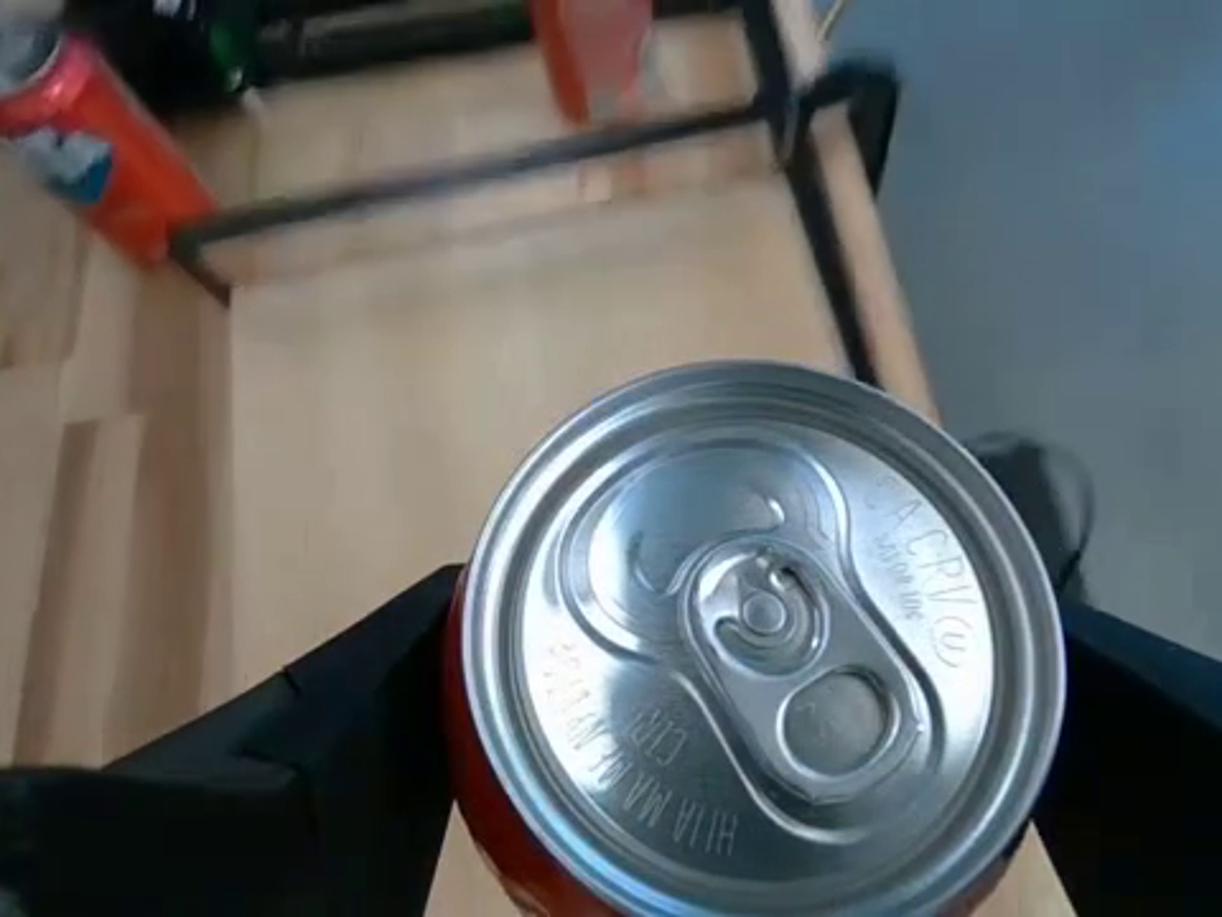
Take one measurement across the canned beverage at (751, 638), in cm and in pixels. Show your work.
True size ≈ 6.0 cm
Endpoints: (451, 638), (1060, 638)
Size in the image = 1060 - 451 = 609 px
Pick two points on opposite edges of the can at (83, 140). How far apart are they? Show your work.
True size ≈ 5.9 cm
Endpoints: (44, 180), (130, 94)
Size in the image = √((130 - 44)² + (180 - 94)²) = 122 px
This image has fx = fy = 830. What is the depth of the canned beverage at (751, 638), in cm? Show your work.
Distance from the camera = focal length · true size / size in the image = 830 · 6.0 / 609 = 8.2 cm
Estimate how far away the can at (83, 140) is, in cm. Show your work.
Distance from the camera = focal length · true size / size in the image = 830 · 5.9 / 122 = 40.1 cm
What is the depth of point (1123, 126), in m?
1.488
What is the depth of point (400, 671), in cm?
7.6
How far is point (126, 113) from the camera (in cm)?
40.6
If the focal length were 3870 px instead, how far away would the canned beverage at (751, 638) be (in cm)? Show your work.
Distance from the camera = focal length · true size / size in the image = 3870 · 6.0 / 609 = 38.1 cm
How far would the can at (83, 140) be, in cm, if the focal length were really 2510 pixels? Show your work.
Distance from the camera = focal length · true size / size in the image = 2510 · 5.9 / 122 = 121.4 cm
